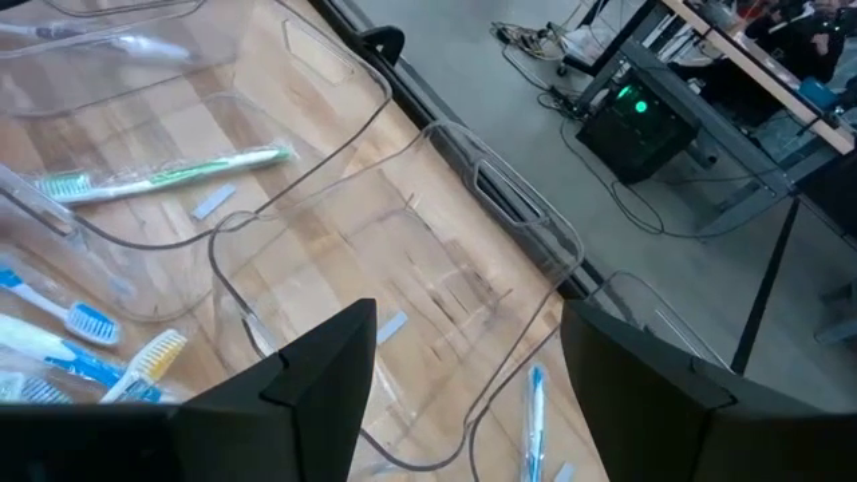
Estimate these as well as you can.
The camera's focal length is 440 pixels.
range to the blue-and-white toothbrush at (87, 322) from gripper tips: 0.257 m
